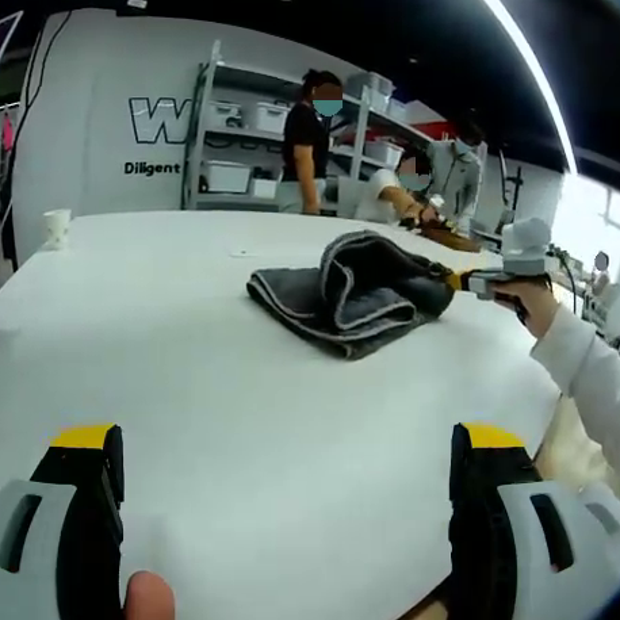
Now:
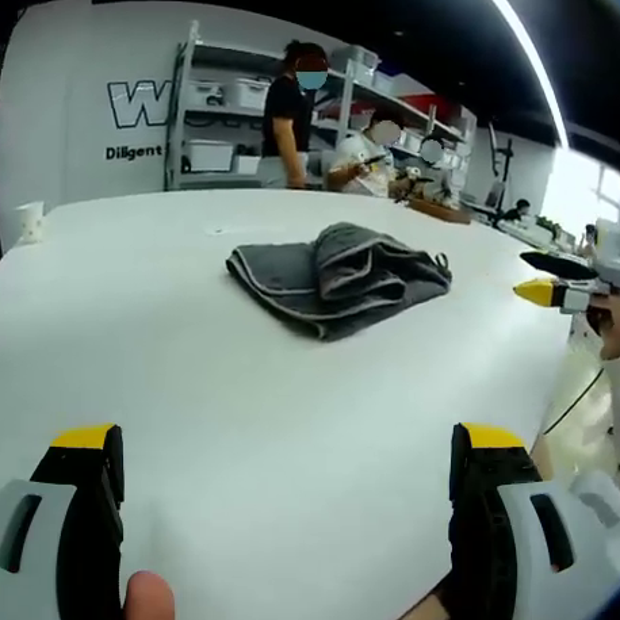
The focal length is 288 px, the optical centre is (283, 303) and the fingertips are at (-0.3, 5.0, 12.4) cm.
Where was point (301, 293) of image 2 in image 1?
[318, 314]
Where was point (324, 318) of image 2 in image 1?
[344, 339]
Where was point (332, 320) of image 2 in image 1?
[352, 341]
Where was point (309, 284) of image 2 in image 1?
[324, 305]
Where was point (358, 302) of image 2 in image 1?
[372, 324]
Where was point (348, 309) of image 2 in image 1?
[364, 331]
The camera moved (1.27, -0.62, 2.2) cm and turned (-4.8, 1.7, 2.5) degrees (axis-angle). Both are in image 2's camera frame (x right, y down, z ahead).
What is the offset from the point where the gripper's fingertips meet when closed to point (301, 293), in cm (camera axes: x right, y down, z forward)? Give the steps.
Match in image 1: (318, 314)
Lens distortion: small
Corrected for the turn = (318, 314) rotated by (4.8, -1.7, -2.5) degrees = (309, 289)
Parallax in x = 309 - 301 = 8 px, too small to triangulate
Depth by eye ≈ 31.7 cm
Right of the camera = (x - centre x) * depth / focal length = (301 - 283) * 31.7 / 288 = 2.0 cm
Down from the camera = (y - centre y) * depth / focal length = (293 - 303) * 31.7 / 288 = -1.1 cm
Offset = (right, down, depth) - fingertips = (2.0, -1.1, 31.7) - (-0.3, 5.0, 12.4) = (2.3, -6.1, 19.3) cm
If I closed now, would that point be between the fingertips? no
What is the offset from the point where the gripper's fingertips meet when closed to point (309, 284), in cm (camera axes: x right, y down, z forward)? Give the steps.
Match in image 1: (324, 305)
Lens distortion: small
Corrected for the turn = (324, 305) rotated by (4.8, -1.7, -2.5) degrees = (315, 279)
Parallax in x = 315 - 309 = 6 px, too small to triangulate
Depth by eye ≈ 32.8 cm
Right of the camera = (x - centre x) * depth / focal length = (309 - 283) * 32.8 / 288 = 3.0 cm
Down from the camera = (y - centre y) * depth / focal length = (284 - 303) * 32.8 / 288 = -2.2 cm
Offset = (right, down, depth) - fingertips = (3.0, -2.2, 32.8) - (-0.3, 5.0, 12.4) = (3.3, -7.2, 20.4) cm
If I closed now, would that point be between the fingertips? no
